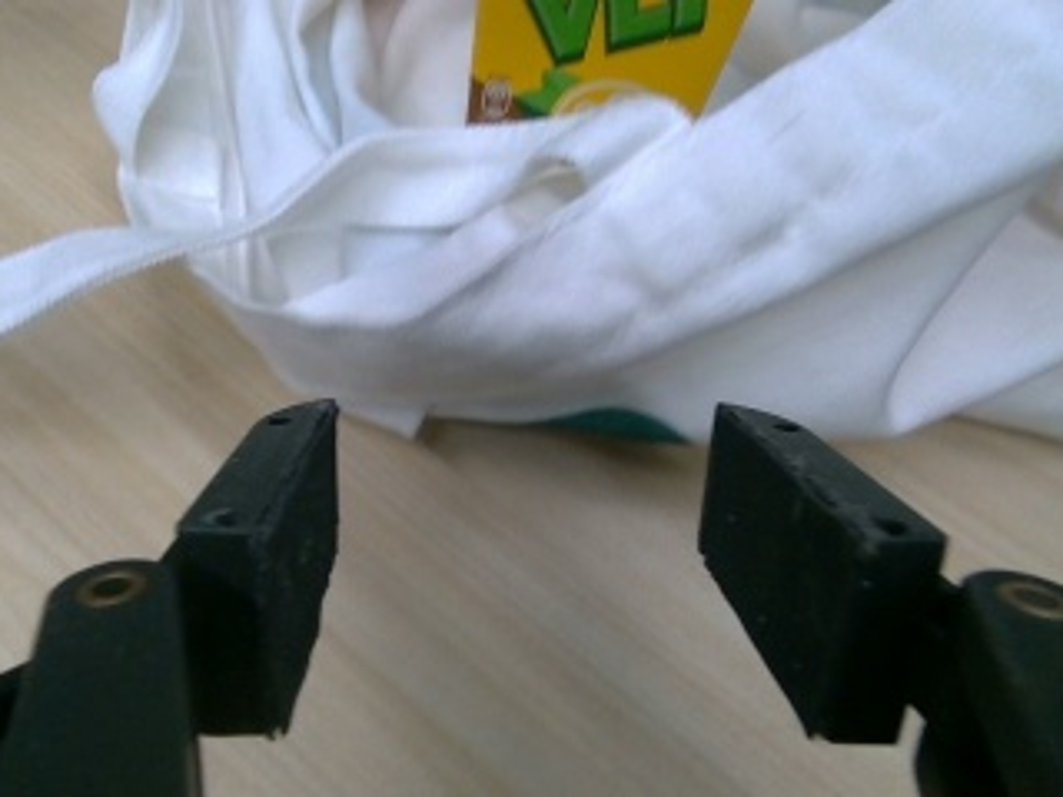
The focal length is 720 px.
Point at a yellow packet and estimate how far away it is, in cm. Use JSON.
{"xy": [566, 54], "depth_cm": 18.5}
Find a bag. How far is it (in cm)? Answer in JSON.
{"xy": [805, 257], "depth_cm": 12.6}
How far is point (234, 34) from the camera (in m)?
0.211
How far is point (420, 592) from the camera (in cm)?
16.6
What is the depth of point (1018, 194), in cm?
12.6
